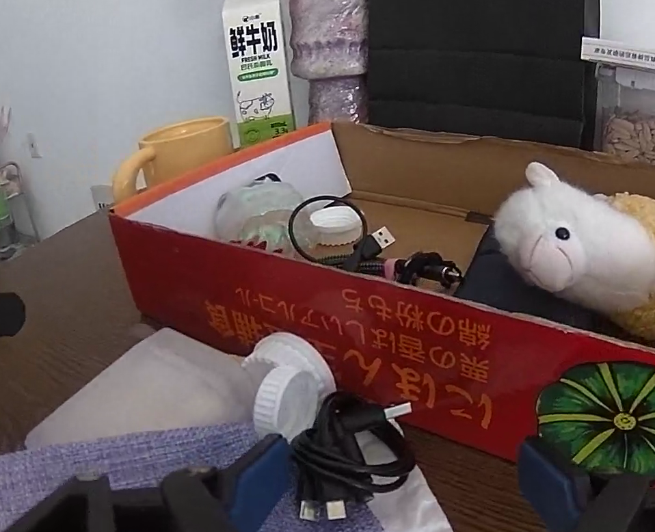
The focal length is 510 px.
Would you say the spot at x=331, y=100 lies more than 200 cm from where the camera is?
nope
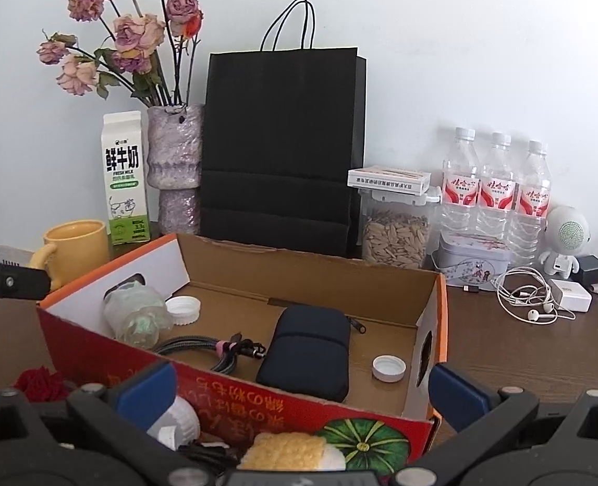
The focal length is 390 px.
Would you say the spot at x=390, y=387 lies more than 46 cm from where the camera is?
nope
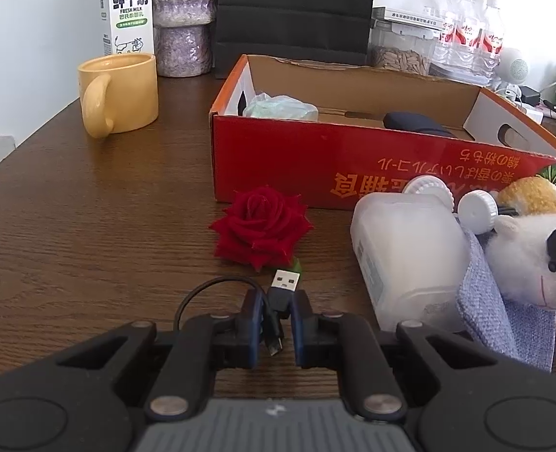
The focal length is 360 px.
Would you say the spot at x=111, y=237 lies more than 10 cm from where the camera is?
yep
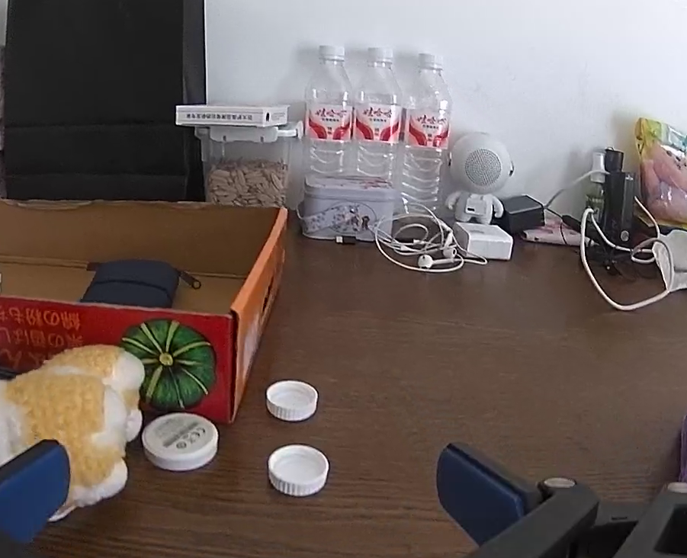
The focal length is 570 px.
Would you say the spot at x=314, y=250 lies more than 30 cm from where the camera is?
yep
